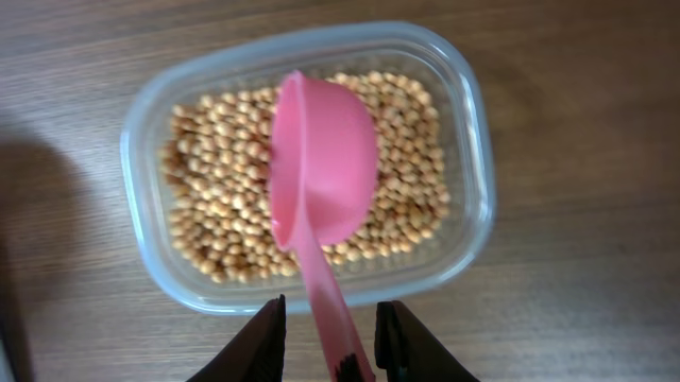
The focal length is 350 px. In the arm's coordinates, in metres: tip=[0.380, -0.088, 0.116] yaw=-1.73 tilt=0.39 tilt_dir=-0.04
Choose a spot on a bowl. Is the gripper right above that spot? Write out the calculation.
Bowl: pixel (388, 47)
Going straight down, the gripper lands at: (344, 252)
Offset right in the image ≈ 0.019 m
Offset up in the image ≈ 0.095 m
Image right, in the arm's axes = (cos(yaw), sin(yaw)) = (cos(-1.73), sin(-1.73)) = (-0.159, -0.987)
Image up, in the arm's axes = (-sin(yaw), cos(yaw)) = (0.987, -0.159)
Move = offset right × image right + offset up × image up = 0.019 × (-0.159, -0.987) + 0.095 × (0.987, -0.159) = (0.091, -0.034) m
New position = tip + move = (0.380, -0.088) + (0.091, -0.034) = (0.471, -0.122) m
Distance to move = √(0.091² + (-0.034)²) = 0.097 m
Lined up (within 0.02 m)? 0.097 ≥ 0.02, so no
